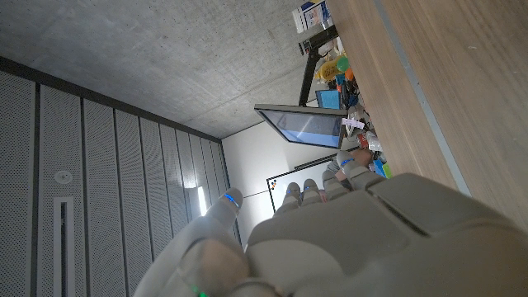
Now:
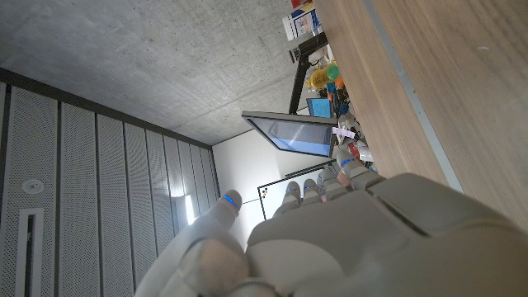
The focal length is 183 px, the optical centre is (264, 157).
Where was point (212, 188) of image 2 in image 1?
[222, 180]
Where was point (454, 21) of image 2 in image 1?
[450, 23]
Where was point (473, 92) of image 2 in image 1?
[466, 84]
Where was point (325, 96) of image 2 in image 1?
[334, 88]
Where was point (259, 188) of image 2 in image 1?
[268, 180]
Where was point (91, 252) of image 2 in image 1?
[115, 238]
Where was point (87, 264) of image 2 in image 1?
[112, 248]
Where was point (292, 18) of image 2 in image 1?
[302, 11]
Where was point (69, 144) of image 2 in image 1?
[92, 138]
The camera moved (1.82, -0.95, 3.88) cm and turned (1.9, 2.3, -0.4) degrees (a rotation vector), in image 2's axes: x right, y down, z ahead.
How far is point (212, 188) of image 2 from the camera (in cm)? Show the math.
Same point in image 1: (222, 180)
Lens distortion: small
Without the rotation = (222, 180) rotated by (-1.9, -2.3, 0.4) degrees = (214, 186)
Parallax in x = 214 - 212 = 2 px, too small to triangulate
Depth by eye ≈ 249.6 cm
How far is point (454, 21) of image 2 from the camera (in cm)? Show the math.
Same point in image 1: (450, 23)
Lens distortion: small, but non-square pixels can throw off triangulation
Depth by eye ≈ 15.2 cm
